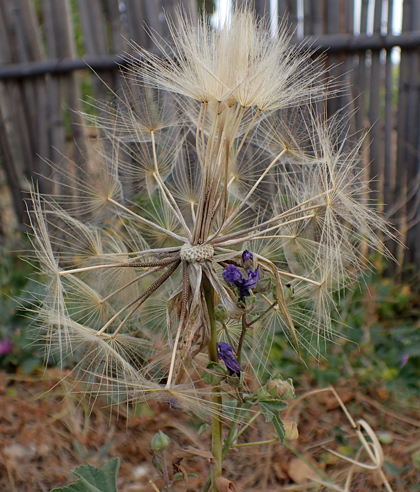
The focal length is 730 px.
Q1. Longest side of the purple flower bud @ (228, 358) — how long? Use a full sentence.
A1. In real life, the purple flower bud @ (228, 358) is about 12 mm long.

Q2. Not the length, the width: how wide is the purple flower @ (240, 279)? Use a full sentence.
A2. The purple flower @ (240, 279) has a width of 10 mm.

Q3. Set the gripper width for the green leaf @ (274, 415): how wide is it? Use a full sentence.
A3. The breadth of the green leaf @ (274, 415) is about 7 mm.

